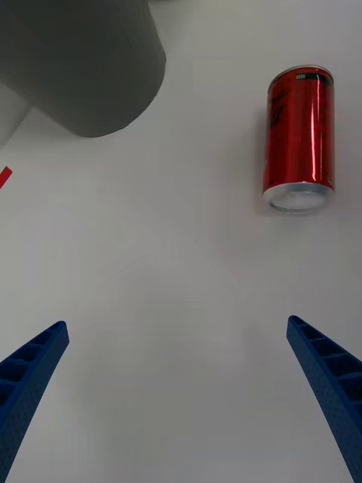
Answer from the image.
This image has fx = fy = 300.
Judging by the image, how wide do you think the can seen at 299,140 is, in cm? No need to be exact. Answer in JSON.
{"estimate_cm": 5}

